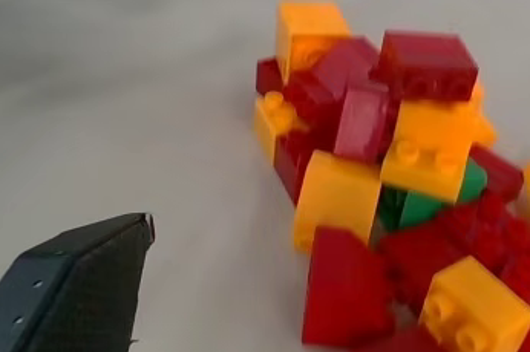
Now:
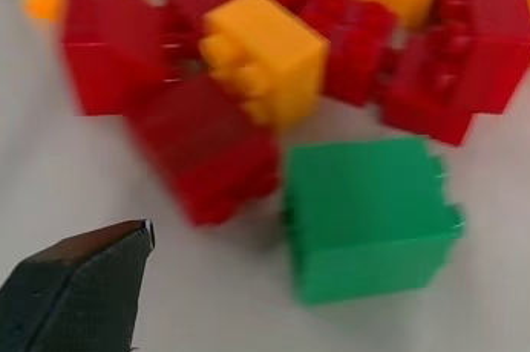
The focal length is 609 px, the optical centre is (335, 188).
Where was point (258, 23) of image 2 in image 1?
[474, 288]
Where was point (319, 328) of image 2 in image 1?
out of view
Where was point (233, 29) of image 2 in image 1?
[454, 291]
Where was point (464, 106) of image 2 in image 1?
out of view
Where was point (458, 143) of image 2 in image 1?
out of view
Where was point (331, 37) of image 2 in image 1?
out of view
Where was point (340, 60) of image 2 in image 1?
out of view
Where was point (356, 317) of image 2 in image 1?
out of view
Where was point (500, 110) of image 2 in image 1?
out of view
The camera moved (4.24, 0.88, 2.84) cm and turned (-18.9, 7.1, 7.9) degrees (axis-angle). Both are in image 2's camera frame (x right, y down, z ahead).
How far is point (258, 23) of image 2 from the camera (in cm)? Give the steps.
In image 1: (474, 288)
Lens distortion: small
With the camera's turn undone = (474, 288) rotated by (18.9, -7.1, -7.9) degrees = (395, 71)
Disparity in x = 395 − 258 = 137 px
Pixels from centre = 395 − 335 = 60 px
Depth = (focal length × move right − pixels from centre × move ahead) / disparity = (609 × 4.24 − 60 × 2.84) / 137 = (2582.16 − 170.4) / 137 = 2411.76 / 137 = 17.6 cm
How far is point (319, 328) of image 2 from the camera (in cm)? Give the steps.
In image 1: out of view, so can't triangulate
Depth by eye ≈ 15.6 cm
